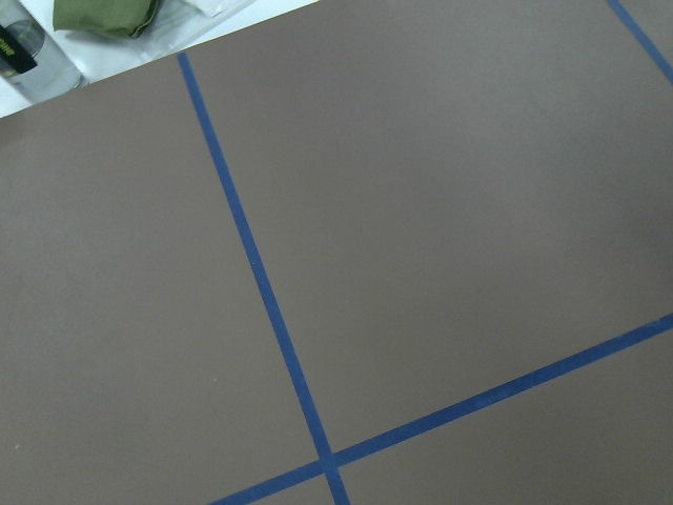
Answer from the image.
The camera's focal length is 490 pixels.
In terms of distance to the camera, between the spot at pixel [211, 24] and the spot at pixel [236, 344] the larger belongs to the spot at pixel [211, 24].
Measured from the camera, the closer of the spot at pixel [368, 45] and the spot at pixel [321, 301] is the spot at pixel [321, 301].
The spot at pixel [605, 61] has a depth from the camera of 44 centimetres.
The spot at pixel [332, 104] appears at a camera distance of 44 centimetres.
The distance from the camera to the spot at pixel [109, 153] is 44 centimetres.
